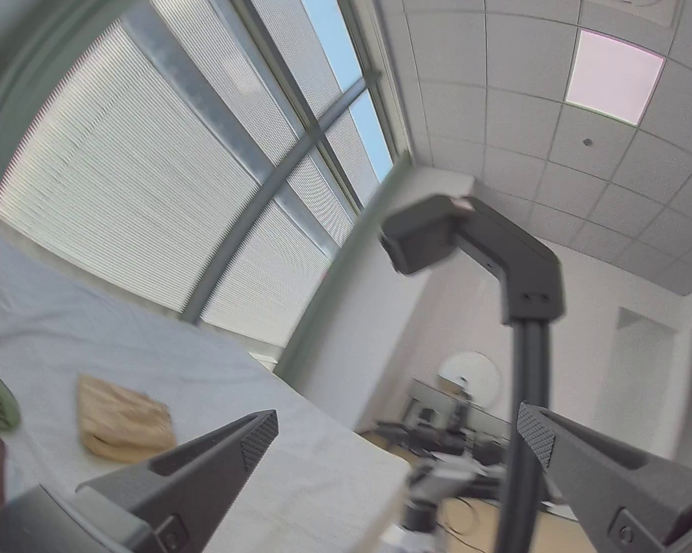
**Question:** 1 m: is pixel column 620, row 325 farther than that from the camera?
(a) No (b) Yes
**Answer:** (b)

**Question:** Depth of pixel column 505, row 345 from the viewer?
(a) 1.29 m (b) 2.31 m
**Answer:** (b)

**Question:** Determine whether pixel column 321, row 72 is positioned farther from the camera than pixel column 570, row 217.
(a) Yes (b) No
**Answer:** (b)

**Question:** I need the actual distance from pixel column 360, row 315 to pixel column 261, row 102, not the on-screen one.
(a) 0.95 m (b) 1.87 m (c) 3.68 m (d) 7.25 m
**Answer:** (b)

